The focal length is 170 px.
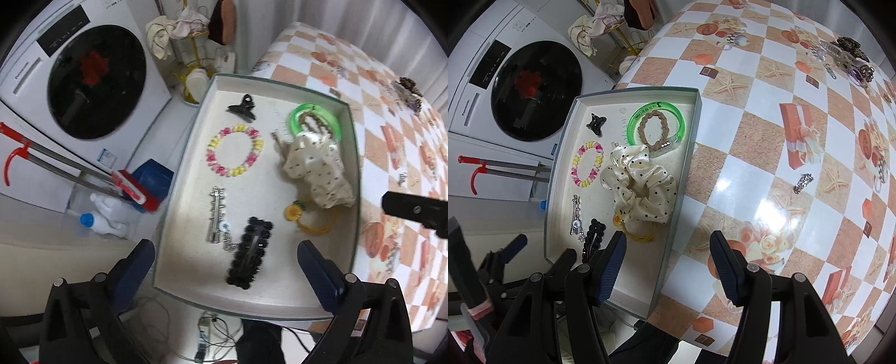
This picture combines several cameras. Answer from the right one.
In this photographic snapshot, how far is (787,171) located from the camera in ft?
0.568

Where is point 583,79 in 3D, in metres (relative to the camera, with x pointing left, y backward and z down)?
(0.452, -0.703, -0.603)

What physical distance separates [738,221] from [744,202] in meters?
0.022

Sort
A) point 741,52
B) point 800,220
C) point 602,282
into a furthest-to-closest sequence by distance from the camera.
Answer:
1. point 741,52
2. point 800,220
3. point 602,282

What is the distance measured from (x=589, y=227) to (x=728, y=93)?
280mm

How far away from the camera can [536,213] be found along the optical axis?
2.265ft

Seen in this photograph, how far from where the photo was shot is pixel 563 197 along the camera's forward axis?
0.872ft

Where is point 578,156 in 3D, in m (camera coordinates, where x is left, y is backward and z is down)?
(0.149, -0.255, -0.057)

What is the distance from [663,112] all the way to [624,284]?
0.251 metres

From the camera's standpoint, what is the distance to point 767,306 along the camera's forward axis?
0.160 feet

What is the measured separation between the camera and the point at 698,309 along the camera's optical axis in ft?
0.621

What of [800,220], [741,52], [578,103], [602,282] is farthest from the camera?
[578,103]

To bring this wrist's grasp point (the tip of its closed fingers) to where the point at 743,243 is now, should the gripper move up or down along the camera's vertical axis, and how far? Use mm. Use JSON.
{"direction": "down", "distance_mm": 26}

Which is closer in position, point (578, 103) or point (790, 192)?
point (790, 192)

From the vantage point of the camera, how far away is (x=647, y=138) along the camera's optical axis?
222 millimetres

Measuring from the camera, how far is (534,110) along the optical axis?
550mm

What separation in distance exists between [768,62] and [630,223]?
1.089ft

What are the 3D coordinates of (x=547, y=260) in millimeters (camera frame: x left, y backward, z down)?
(216, -238, 125)

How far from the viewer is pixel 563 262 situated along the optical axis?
0.137 meters

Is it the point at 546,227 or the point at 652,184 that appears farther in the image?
the point at 546,227

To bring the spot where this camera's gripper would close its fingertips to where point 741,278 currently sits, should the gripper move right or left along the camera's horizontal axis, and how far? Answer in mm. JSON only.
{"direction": "right", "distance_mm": 35}

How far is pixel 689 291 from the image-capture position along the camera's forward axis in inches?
7.73

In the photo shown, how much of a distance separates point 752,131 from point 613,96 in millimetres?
205

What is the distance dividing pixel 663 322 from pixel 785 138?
306 mm

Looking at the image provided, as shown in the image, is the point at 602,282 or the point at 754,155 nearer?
the point at 602,282

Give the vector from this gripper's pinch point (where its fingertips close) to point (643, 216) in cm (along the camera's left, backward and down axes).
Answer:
(2.6, -4.7, -1.0)

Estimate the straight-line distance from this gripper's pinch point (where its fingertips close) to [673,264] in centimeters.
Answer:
9.6
